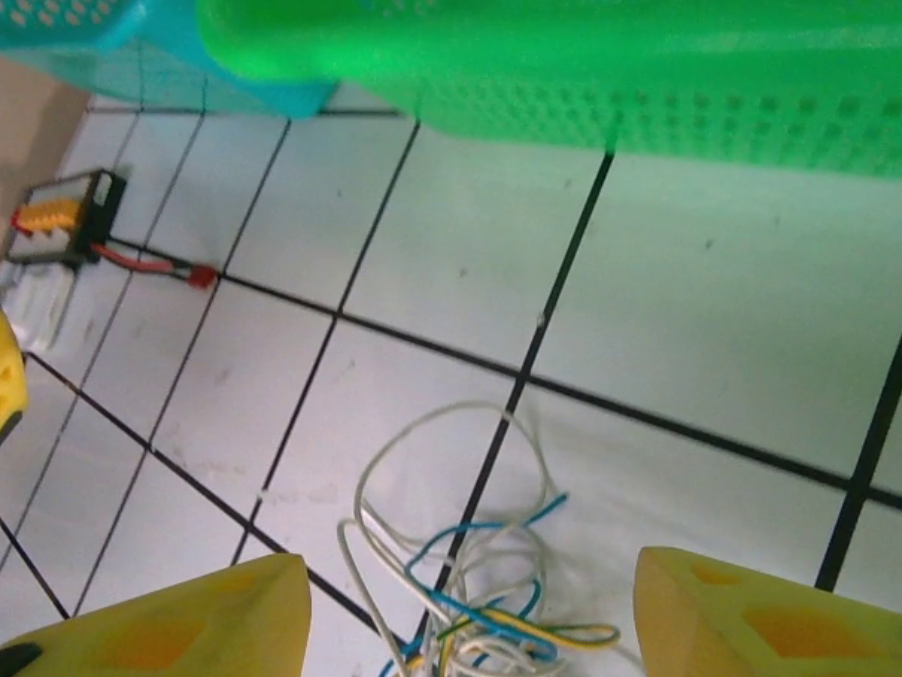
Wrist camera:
If the teal basket at [96, 33] were picked up and set down at the green basket at [676, 73], which way would it have moved across the image: left or right?

right

Is the teal basket at [96, 33] supposed to come closer to the camera or go farther from the camera to get to the green basket at [676, 73]?

closer

